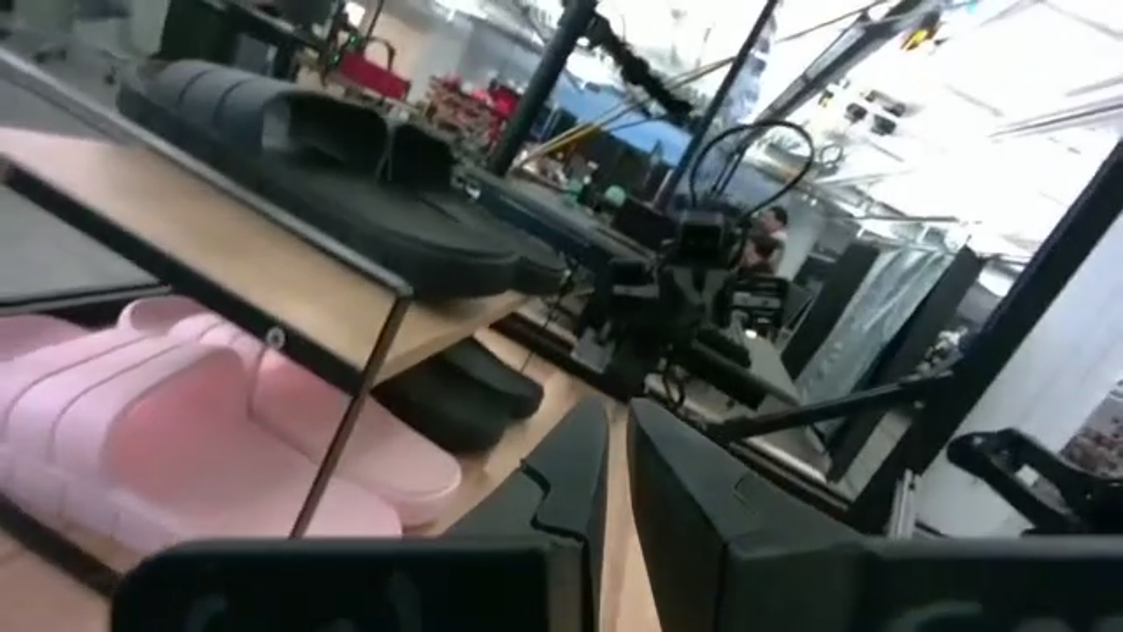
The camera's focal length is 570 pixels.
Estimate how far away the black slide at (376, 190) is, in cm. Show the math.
True size ≈ 23.1 cm
Endpoints: (171, 64), (513, 275)
Size in pixels = √((513 − 171)² + (275 − 64)²) = 402 px
Distance = focal length × true size ÷ size in pixels = 570 × 23.1 ÷ 402 = 32.8 cm
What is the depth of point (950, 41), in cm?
332.7
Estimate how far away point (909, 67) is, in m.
3.46
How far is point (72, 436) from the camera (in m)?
0.25
